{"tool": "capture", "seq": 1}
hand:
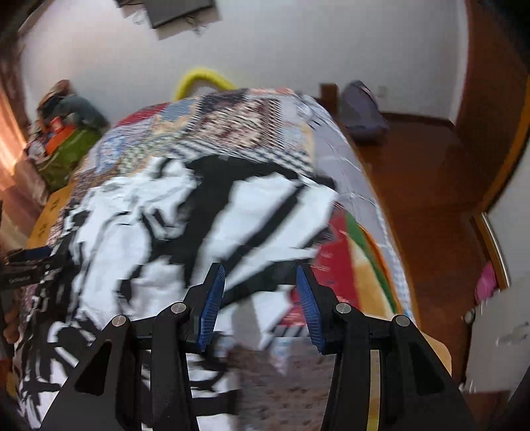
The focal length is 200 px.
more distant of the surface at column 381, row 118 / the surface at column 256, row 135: surface at column 381, row 118
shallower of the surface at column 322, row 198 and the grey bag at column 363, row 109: surface at column 322, row 198
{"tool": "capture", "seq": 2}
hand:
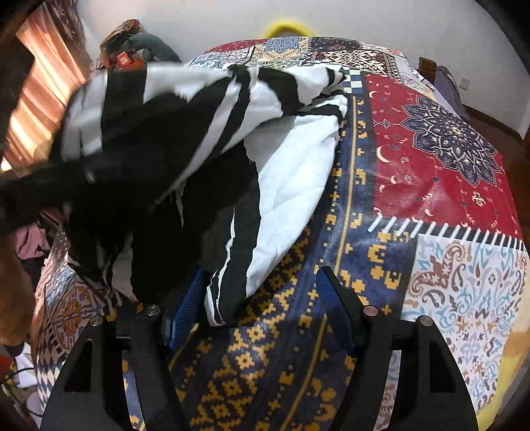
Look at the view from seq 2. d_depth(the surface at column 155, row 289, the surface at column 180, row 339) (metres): 0.049
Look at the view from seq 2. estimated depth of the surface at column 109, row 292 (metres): 0.119
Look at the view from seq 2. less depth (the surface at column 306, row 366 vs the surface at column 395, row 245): surface at column 306, row 366
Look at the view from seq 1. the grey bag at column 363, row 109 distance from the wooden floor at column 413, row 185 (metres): 0.527
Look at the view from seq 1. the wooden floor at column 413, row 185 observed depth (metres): 0.896
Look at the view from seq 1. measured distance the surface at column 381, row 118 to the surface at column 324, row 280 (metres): 1.255
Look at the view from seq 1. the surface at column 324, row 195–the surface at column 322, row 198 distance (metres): 0.004
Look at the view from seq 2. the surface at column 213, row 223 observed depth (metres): 0.128
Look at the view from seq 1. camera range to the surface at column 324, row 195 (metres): 0.184
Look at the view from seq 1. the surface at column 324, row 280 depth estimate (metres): 0.147
